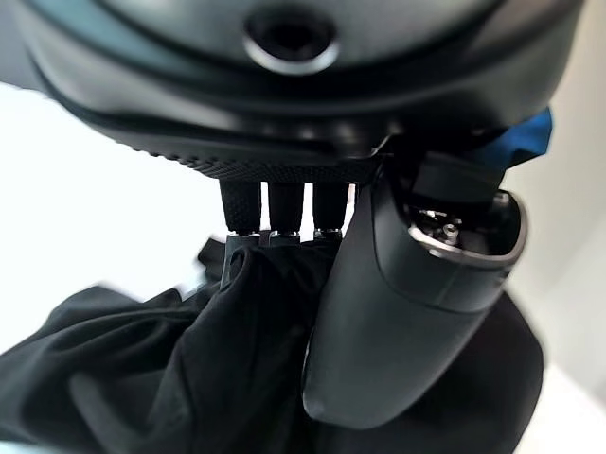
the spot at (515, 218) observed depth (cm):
6
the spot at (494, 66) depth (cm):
5
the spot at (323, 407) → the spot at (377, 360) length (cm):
3
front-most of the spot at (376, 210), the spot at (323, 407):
spot at (376, 210)
